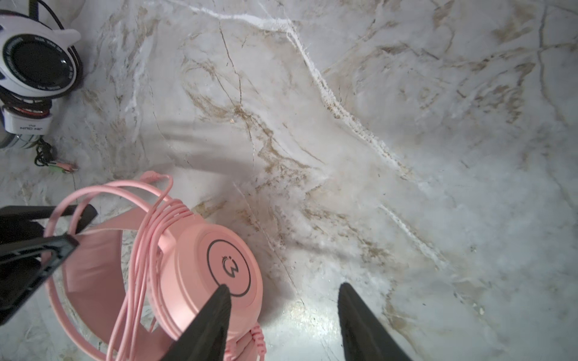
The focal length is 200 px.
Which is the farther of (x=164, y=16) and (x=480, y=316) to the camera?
(x=164, y=16)

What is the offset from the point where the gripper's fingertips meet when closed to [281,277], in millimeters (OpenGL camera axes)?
(-2, -49, -124)

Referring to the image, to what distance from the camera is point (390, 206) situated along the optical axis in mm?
184

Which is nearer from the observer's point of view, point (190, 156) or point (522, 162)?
point (522, 162)

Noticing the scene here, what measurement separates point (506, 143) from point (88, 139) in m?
0.52

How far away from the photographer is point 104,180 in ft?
1.03

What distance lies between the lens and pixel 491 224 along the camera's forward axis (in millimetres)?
161

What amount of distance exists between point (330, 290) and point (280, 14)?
278mm

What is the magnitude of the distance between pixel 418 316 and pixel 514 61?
209 millimetres

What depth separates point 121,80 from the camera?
30.3 cm

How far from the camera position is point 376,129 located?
18.9 cm

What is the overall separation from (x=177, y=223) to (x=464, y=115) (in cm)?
25.4

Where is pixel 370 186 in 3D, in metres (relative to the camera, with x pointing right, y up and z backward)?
(0.081, -0.007, -0.190)

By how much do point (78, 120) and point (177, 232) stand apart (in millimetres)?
335

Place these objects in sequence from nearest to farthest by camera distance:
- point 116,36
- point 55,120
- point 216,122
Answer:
point 216,122 < point 116,36 < point 55,120

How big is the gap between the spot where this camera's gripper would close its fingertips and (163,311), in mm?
103

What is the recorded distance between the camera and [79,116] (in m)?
0.34

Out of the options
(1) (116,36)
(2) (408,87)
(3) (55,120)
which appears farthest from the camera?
(3) (55,120)

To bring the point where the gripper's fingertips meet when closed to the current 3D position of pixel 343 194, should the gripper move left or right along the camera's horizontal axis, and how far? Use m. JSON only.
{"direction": "right", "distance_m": 0.058}

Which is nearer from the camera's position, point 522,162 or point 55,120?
point 522,162

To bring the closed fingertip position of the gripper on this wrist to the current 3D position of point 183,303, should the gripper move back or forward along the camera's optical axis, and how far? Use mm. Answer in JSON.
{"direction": "forward", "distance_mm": 43}

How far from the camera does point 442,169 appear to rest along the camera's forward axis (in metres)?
0.17

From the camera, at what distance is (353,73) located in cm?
19.6

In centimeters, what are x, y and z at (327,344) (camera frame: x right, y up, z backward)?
(4.3, -15.4, -20.1)

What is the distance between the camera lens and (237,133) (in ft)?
0.78

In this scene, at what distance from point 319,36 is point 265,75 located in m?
0.07

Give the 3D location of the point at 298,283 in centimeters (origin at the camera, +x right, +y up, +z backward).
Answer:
(1.5, -10.2, -21.2)
